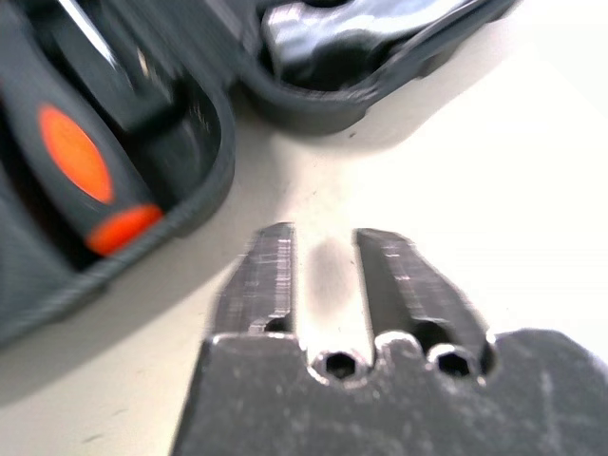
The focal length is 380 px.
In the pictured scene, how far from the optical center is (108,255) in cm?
11.4

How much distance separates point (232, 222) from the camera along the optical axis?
148 millimetres

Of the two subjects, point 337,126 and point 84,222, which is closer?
point 84,222

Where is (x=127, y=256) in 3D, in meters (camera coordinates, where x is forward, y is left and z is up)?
(0.104, 0.047, -0.008)

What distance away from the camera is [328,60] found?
12.7 centimetres

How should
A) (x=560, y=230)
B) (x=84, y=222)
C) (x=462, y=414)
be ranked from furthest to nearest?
(x=560, y=230) > (x=84, y=222) > (x=462, y=414)

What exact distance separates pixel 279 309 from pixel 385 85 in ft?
0.30

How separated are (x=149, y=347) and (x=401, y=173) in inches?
4.61

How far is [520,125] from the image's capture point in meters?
0.16

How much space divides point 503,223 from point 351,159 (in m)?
0.07

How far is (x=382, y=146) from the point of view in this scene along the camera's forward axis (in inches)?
6.17

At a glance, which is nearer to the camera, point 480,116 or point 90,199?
point 90,199

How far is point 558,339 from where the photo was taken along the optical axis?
0.196 feet

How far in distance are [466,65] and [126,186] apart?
151 mm

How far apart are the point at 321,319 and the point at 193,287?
1.94 inches

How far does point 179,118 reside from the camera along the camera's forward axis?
141 mm

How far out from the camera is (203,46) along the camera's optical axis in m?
0.13

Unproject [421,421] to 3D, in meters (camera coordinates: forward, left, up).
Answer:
(0.047, -0.016, -0.025)

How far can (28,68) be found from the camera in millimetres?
115

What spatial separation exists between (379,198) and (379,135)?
2.8 cm

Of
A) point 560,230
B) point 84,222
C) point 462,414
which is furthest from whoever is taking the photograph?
point 560,230

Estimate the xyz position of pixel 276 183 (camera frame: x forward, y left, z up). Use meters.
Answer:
(0.152, 0.009, 0.017)
